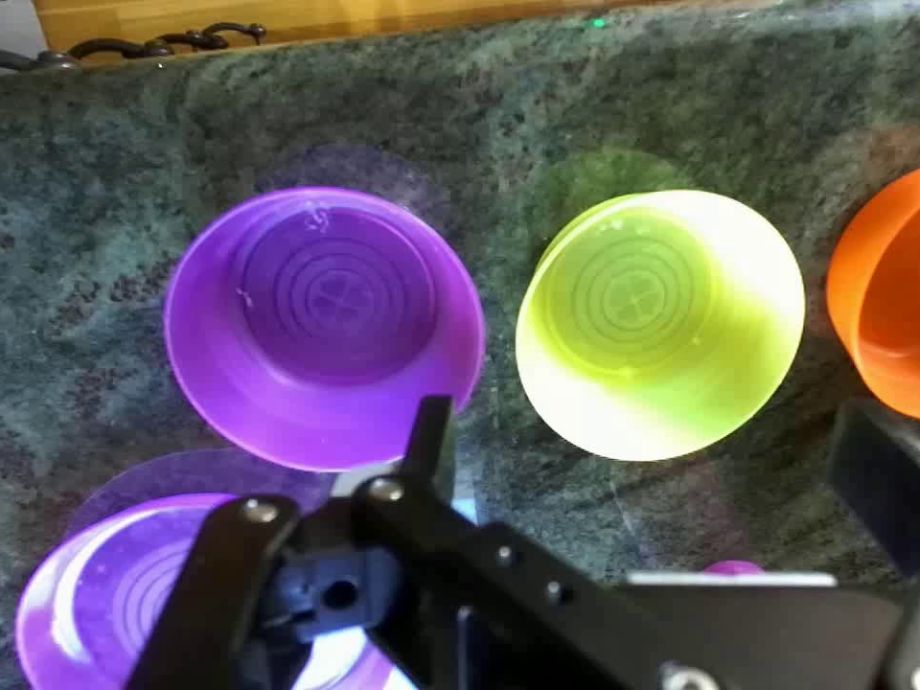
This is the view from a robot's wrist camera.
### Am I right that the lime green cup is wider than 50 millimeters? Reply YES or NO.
YES

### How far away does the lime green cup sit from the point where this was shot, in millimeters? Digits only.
329

